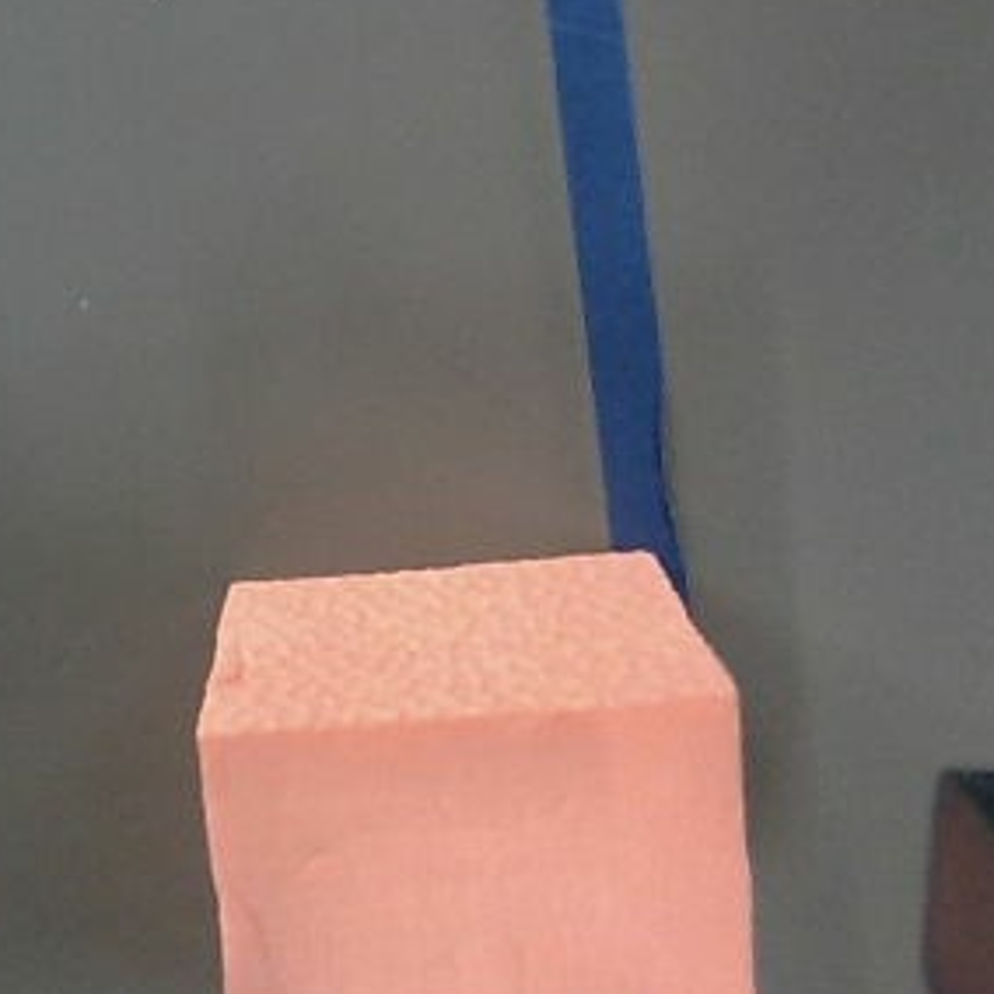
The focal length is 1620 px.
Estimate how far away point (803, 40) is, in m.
0.22
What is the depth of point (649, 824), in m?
0.16
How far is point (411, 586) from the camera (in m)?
0.21
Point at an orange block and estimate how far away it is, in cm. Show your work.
Location: (470, 768)
Opposite edges: (220, 932), (747, 893)
Apparent size = √((747 − 220)² + (932 − 893)²) = 528 px
True size ≈ 5.3 cm
Depth = focal length × true size ÷ apparent size = 1620 × 5.3 ÷ 528 = 16.3 cm
